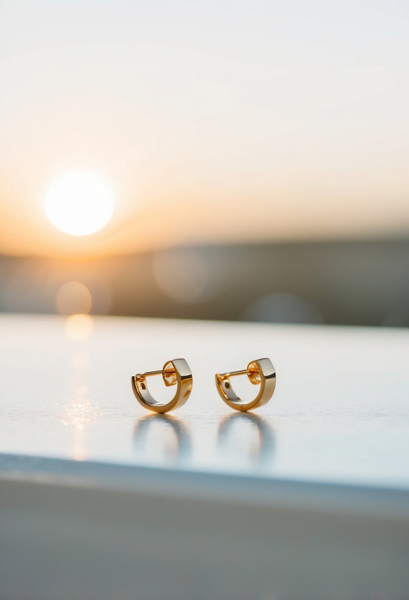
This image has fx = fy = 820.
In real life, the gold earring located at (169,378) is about 12 mm long.
